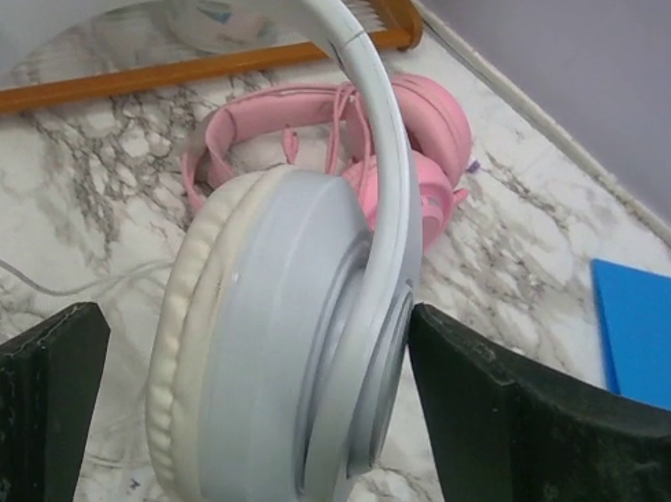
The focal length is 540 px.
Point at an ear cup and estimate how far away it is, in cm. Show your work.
Position in the image: (217, 233)
Edge pixels: (168, 494), (240, 175)
Span in pixels = sqrt((240 - 168)**2 + (494 - 175)**2) = 327 px
Real span ~ 7.0 cm
Distance = focal length * real span / span in pixels = 540 * 7.0 / 327 = 11.6 cm
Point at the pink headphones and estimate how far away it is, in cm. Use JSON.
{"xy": [432, 117], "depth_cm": 38.7}
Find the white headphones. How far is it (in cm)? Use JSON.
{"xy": [277, 354], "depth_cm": 10.4}
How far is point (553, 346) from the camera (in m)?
0.43
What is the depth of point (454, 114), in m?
0.39
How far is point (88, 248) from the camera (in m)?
0.41
